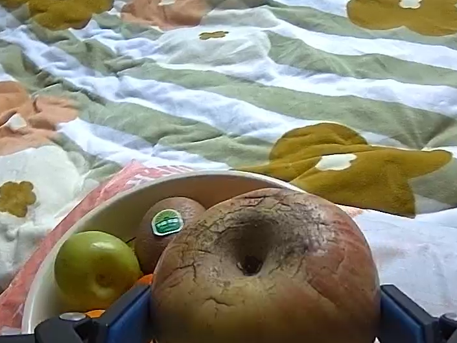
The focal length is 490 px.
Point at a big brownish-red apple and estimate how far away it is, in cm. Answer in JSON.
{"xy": [264, 295], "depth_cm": 11.0}
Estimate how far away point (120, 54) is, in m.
0.992
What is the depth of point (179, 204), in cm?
30.6
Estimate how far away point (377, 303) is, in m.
0.119
